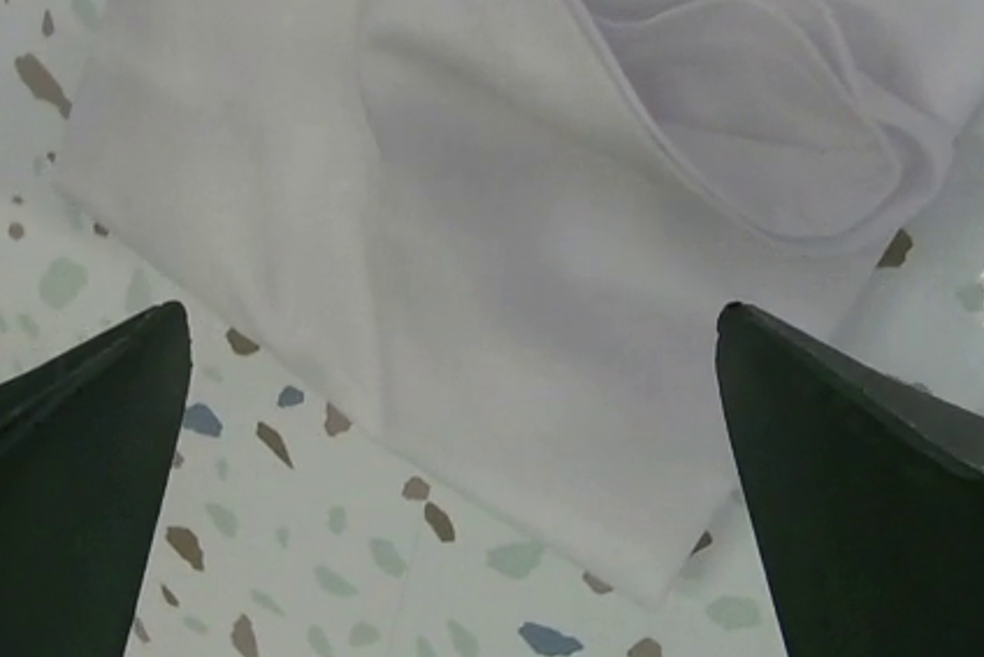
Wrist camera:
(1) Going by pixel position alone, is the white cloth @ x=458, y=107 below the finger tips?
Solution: No
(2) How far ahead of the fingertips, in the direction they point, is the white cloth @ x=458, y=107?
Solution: About 3.6 in
